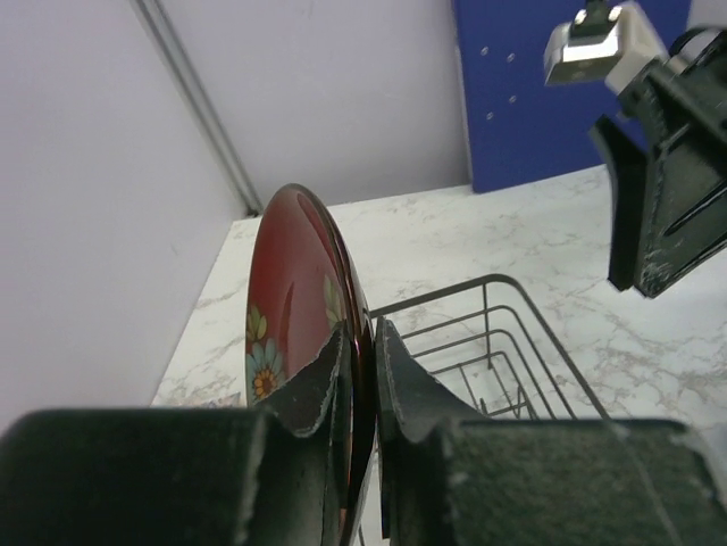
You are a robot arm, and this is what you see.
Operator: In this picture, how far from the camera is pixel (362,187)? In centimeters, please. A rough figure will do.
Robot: 80
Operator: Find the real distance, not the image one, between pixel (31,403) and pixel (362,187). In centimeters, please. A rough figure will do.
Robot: 57
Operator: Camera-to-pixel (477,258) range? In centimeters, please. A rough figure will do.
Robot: 58
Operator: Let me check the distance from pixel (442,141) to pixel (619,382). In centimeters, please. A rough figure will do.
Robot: 46
